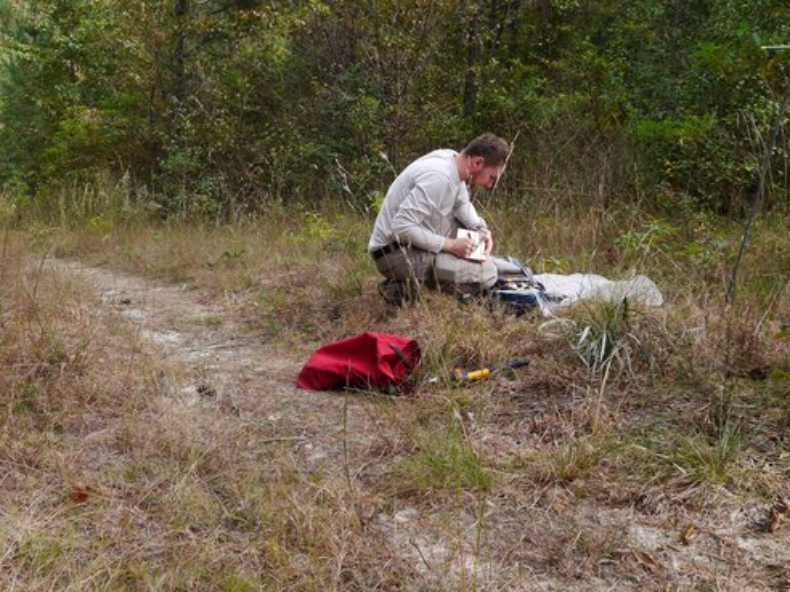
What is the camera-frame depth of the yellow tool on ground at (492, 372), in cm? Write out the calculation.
Opposite edges: (451, 378), (529, 364)
Physical size across the line of sight ≈ 35.4 cm
Apparent size = √((529 - 451)² + (378 - 364)²) = 79 px
Focal length ≈ 700 px
Depth = focal length × physical size / apparent size = 700 × 35.4 / 79 = 313.7 cm
